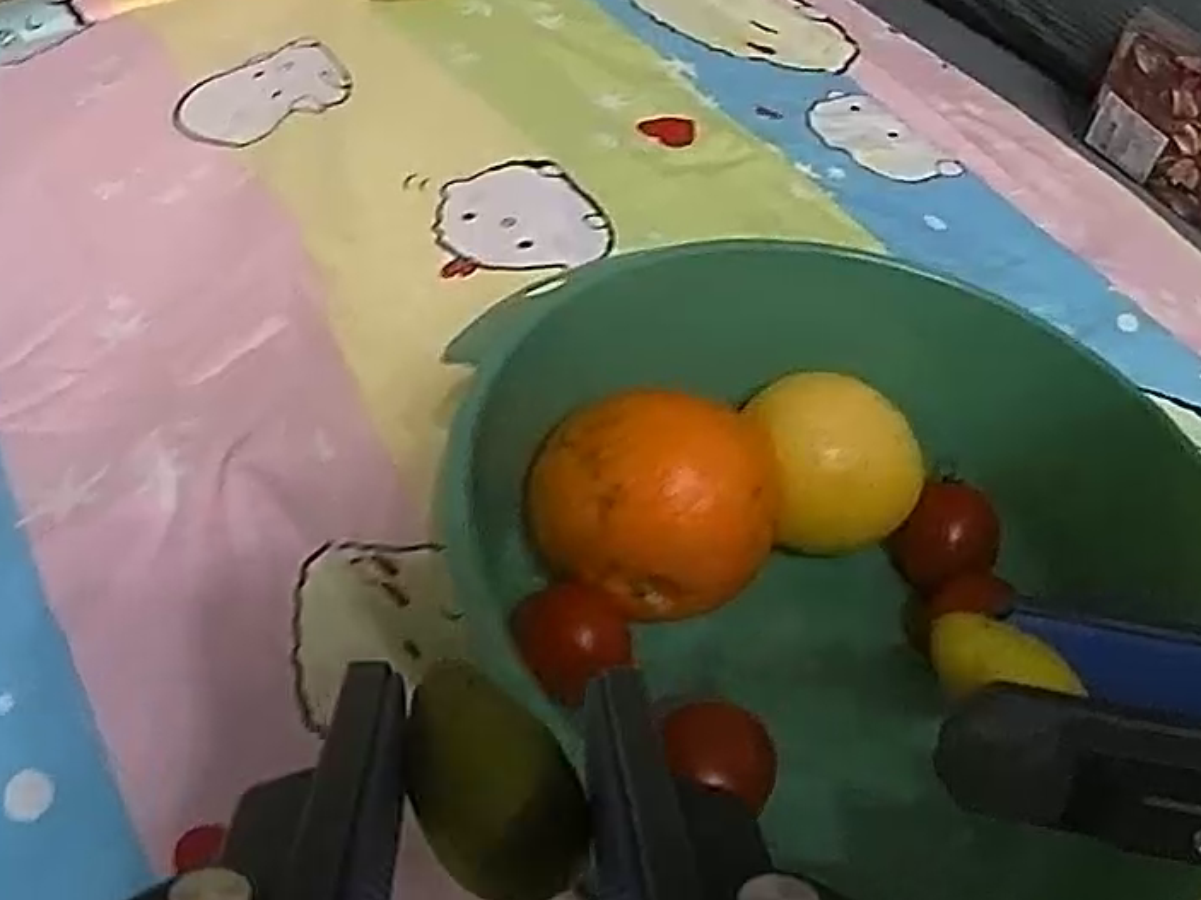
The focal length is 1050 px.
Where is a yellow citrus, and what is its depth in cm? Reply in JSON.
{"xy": [841, 439], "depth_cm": 27.7}
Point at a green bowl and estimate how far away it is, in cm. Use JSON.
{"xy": [1116, 516], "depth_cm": 26.4}
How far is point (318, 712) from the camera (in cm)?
22.8
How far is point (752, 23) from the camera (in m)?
0.587
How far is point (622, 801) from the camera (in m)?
0.096
